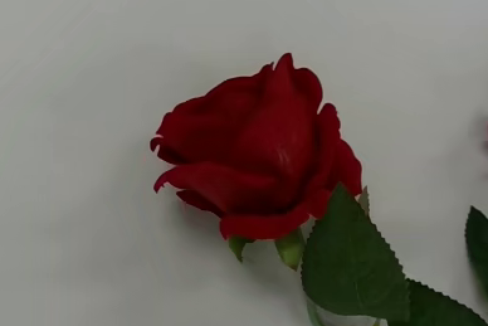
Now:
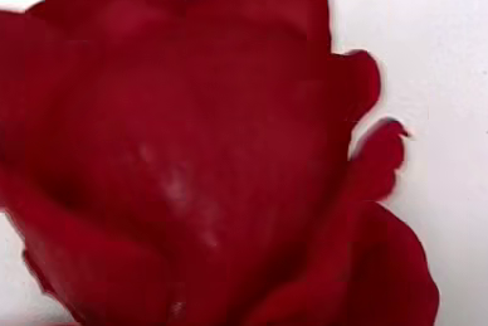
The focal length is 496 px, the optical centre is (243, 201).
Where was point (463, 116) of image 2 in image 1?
[361, 79]
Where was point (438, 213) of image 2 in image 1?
[352, 128]
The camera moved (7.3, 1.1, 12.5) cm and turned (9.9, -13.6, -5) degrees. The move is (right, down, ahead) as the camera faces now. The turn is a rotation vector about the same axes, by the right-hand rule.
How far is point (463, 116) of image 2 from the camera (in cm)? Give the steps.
Match in image 1: (361, 79)
Lens distortion: small
Corrected for the turn = (361, 79) rotated by (-9.9, 13.6, 5) degrees = (498, 177)
Disparity in y = 177 - 116 = 61 px
Pixels from centre = 177 - 201 = -24 px
Depth = (focal length * move down - pixels from centre * move ahead) / disparity = (496 * 1.1 - (-24) * 12.5) / 61 = (545.6 - (-300)) / 61 = 845.6 / 61 = 13.9 cm
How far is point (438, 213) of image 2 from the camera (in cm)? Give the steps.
Match in image 1: (352, 128)
Lens distortion: small
Corrected for the turn = (352, 128) rotated by (-9.9, 13.6, 5) degrees = (486, 228)
Disparity in x = 486 - 438 = 48 px
Pixels from centre = 486 - 243 = 243 px
Depth = (focal length * move right - pixels from centre * move ahead) / disparity = (496 * 7.3 - 243 * 12.5) / 48 = (3620.8 - 3037.5) / 48 = 583.3 / 48 = 12.2 cm
